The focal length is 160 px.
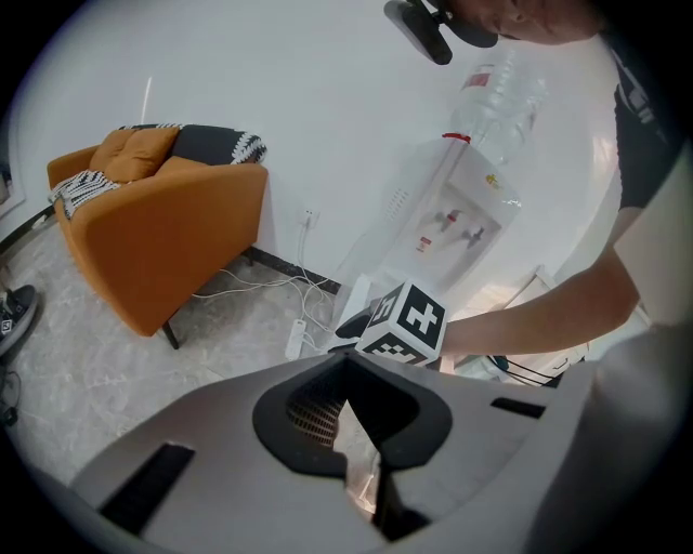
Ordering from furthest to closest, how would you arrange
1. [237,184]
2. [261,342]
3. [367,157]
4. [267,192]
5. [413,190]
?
1. [267,192]
2. [261,342]
3. [367,157]
4. [237,184]
5. [413,190]

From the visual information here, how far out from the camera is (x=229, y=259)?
62.0 centimetres

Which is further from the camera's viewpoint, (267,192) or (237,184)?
(267,192)

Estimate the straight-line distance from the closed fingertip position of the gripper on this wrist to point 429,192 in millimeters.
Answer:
386

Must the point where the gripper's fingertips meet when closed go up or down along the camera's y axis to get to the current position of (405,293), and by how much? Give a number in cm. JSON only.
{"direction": "up", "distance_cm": 3.4}

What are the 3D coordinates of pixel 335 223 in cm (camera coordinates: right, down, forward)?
(-4.1, -23.0, 71.5)

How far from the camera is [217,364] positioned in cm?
45.3

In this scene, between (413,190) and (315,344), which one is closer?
(413,190)

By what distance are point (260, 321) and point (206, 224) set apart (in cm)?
44.9

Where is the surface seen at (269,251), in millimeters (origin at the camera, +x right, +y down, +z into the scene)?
(-420, -128, 860)

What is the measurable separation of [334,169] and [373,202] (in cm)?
20.7

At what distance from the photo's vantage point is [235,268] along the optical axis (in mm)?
814

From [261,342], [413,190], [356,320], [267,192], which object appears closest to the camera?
[356,320]

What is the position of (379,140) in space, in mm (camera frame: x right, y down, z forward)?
(129, -495, 493)

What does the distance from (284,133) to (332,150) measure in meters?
0.219

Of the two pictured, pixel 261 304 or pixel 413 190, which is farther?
pixel 261 304

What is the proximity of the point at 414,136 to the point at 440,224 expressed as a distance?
36.7cm

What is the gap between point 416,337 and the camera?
141 millimetres

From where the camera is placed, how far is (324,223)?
723mm

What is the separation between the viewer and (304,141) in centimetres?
52.6

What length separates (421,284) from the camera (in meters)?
0.524

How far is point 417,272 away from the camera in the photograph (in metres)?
0.501

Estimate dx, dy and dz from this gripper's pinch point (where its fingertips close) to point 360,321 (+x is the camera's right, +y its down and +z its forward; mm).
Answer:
(19, 30, 167)

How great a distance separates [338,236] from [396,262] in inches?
13.93

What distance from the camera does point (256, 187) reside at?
0.585m

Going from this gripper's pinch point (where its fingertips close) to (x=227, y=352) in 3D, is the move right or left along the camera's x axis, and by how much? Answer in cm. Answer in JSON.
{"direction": "left", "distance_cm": 44.5}

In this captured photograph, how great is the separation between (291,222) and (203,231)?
40.3cm
